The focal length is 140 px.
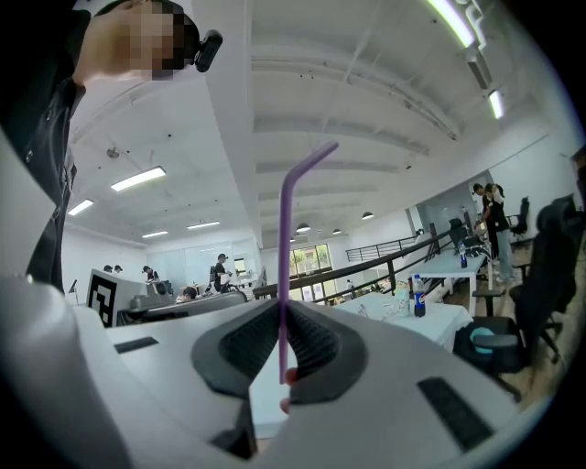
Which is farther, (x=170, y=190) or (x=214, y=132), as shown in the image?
(x=170, y=190)

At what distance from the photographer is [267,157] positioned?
3.058 metres

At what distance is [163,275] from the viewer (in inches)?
165.29

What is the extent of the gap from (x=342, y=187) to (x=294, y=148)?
10.088 ft

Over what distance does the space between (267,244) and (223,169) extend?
5.134 metres

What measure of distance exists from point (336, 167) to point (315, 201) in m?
2.212

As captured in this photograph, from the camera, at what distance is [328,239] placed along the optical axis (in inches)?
300.92

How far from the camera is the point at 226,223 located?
17.625ft

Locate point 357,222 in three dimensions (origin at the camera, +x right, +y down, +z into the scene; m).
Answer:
(3.807, -0.580, 7.026)

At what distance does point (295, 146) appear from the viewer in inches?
111.69

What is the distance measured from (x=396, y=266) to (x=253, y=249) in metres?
6.301

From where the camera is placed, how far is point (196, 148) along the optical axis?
2220mm

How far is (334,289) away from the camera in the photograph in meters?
8.433

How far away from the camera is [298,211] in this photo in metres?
6.414

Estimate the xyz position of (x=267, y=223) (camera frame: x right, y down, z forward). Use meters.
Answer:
(-0.989, -0.484, 6.801)

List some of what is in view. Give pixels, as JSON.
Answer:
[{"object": "purple bendy straw", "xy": [286, 256]}, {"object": "blue-labelled bottle", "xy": [417, 298]}]

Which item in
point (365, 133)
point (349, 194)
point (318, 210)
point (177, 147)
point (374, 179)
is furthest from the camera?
point (318, 210)

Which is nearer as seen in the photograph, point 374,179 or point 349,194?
point 374,179
